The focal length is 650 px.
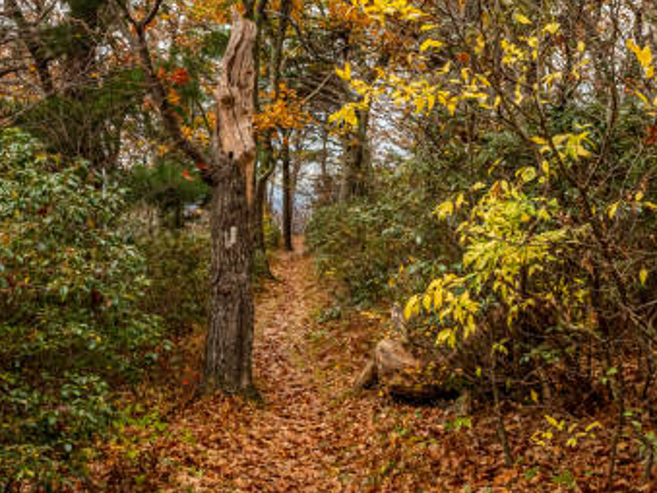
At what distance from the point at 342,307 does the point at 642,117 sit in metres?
7.40

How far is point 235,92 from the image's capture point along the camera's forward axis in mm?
8540

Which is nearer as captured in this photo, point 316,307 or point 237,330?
point 237,330

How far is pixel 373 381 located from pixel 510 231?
16.4 feet

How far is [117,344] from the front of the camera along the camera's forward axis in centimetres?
540

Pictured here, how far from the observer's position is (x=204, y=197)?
1443 centimetres

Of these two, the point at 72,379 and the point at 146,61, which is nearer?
the point at 72,379

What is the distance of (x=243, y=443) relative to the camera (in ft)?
24.7

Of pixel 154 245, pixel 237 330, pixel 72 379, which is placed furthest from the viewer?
pixel 154 245

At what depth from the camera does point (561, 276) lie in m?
5.51

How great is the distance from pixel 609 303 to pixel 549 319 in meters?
0.94

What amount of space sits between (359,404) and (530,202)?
4945 millimetres

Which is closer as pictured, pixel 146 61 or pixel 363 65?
pixel 146 61

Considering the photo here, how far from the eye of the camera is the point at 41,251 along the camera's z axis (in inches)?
169

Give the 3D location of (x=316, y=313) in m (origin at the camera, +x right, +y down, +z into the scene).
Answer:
(-0.29, 1.37, 13.66)

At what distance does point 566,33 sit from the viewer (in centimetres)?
469

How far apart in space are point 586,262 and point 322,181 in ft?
85.9

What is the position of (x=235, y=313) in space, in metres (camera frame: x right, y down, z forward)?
(-1.25, 0.88, 8.62)

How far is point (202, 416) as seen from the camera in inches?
317

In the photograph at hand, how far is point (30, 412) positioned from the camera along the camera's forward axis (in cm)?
429

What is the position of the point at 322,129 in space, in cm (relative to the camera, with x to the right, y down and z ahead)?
(-21, -345, 1915)

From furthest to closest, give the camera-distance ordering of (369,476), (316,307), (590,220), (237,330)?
(316,307) > (237,330) > (369,476) > (590,220)

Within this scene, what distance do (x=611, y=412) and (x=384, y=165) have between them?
6053 mm
